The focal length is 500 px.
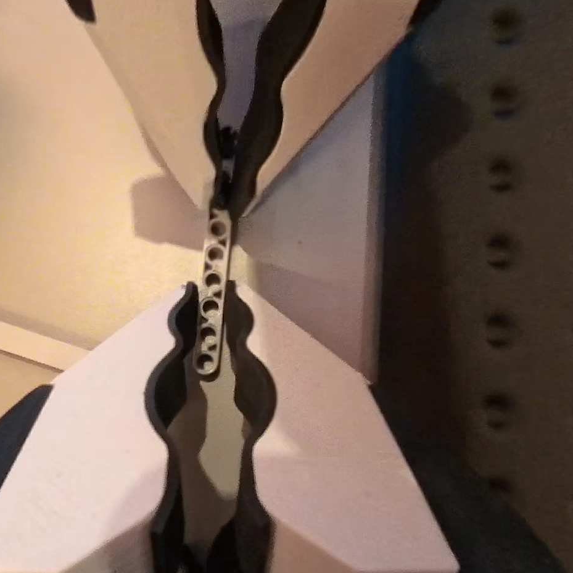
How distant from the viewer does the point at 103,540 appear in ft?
0.197

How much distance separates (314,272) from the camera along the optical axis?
16.0 cm

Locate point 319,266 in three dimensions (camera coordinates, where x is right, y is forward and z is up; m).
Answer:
(0.008, 0.161, 0.005)

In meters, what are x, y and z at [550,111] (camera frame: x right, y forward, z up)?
(0.071, 0.158, 0.047)

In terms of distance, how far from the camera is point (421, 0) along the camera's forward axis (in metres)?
0.100

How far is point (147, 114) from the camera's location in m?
0.109

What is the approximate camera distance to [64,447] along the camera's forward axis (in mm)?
74

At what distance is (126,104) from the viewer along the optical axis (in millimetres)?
163

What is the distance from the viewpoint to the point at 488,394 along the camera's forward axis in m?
0.138

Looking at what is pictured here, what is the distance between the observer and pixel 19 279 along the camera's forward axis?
0.145m

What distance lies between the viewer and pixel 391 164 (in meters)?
0.164
